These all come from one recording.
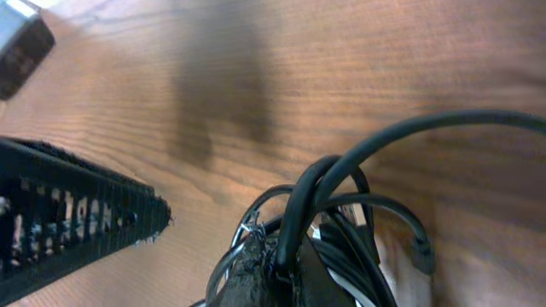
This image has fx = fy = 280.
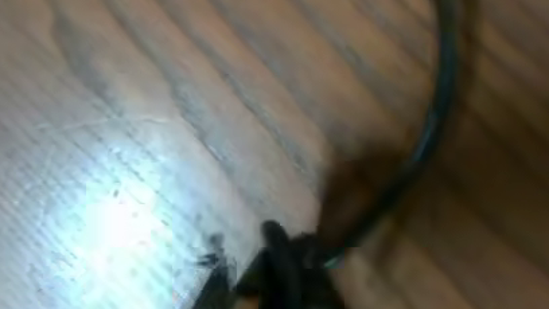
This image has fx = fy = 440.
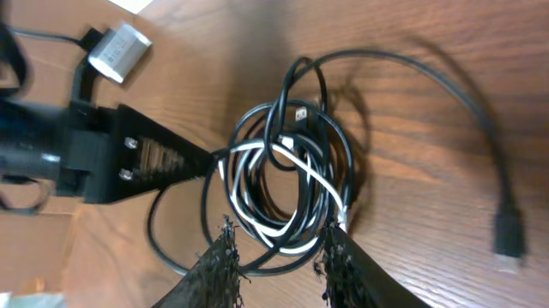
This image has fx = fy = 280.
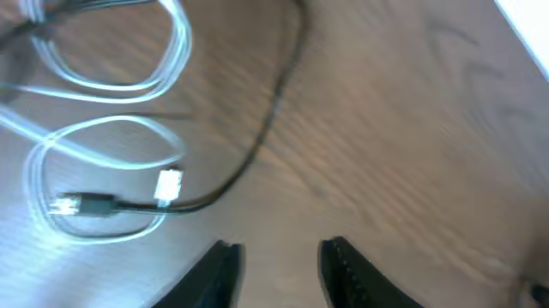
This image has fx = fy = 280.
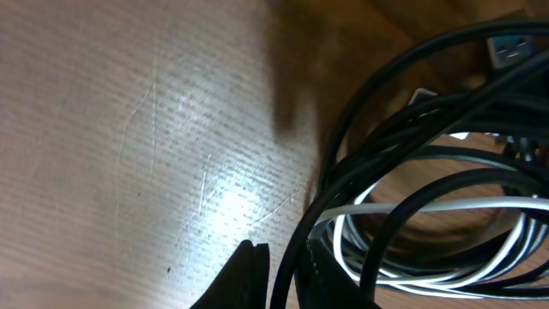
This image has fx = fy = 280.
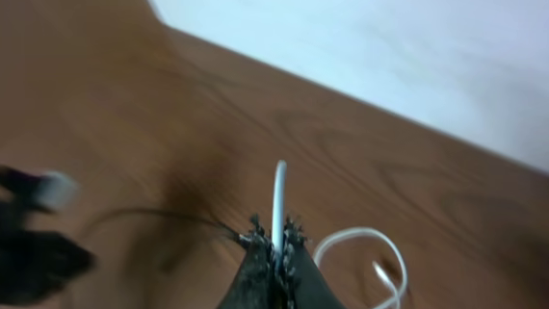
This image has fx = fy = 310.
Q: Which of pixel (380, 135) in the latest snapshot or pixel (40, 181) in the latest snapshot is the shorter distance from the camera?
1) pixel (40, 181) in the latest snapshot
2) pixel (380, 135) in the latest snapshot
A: 1
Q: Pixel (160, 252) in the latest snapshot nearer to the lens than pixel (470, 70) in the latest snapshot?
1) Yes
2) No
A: 2
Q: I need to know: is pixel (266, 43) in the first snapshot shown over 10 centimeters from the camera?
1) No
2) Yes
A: 2
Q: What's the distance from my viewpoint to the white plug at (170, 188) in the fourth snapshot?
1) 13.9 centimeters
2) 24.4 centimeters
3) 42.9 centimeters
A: 2
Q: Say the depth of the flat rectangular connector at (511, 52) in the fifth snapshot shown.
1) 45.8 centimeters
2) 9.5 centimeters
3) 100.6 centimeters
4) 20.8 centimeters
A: 2
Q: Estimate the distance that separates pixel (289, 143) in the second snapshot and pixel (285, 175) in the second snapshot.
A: 1.0 centimeters
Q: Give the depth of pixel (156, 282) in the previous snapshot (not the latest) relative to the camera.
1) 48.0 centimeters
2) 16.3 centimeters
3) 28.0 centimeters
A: 2
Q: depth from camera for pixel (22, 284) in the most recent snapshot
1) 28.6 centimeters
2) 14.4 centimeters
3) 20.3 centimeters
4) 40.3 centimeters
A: 1
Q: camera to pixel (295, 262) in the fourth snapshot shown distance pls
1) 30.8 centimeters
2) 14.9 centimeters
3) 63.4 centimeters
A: 1
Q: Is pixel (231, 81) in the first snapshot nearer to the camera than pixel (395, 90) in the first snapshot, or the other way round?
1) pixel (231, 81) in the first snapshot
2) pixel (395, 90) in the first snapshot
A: 2
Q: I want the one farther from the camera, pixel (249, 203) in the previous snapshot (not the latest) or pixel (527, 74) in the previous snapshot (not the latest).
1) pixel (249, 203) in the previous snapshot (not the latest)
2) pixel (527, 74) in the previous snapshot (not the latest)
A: 1
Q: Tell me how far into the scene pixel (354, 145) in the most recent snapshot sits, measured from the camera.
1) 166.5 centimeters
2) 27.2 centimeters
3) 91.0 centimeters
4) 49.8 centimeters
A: 4
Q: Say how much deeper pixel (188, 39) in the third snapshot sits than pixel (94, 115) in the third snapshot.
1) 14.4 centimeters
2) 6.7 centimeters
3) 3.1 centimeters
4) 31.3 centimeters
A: 4
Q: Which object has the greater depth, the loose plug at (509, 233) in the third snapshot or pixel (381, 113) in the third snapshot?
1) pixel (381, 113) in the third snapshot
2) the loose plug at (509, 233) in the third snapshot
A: 1
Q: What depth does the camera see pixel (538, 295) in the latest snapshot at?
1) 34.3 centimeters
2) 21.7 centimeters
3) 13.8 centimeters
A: 1
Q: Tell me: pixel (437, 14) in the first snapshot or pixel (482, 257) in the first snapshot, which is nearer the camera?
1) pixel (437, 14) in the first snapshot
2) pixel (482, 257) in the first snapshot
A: 2
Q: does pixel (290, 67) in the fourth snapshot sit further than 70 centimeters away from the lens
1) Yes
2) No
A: 2
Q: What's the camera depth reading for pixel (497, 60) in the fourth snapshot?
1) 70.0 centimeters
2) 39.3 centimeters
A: 2
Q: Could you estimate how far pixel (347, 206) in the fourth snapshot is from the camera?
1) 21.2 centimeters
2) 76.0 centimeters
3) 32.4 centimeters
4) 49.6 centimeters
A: 3
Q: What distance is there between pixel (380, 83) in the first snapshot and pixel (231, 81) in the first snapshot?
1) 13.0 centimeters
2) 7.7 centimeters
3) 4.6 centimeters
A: 1
